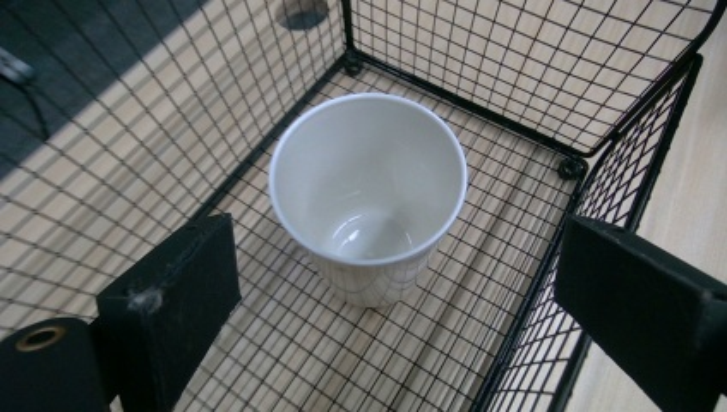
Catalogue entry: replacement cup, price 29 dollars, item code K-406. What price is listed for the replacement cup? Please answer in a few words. 29 dollars
Determine whether the cup at (369, 193) or the point at (352, 67) is closer to the camera. It looks like the cup at (369, 193) is nearer.
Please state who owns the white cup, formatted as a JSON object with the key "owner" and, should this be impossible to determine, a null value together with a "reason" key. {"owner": null, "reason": "The owner of the cup cannot be determined from the photo."}
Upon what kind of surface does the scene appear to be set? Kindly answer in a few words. A light, wood-grained surface
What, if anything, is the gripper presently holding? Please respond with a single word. Nothing
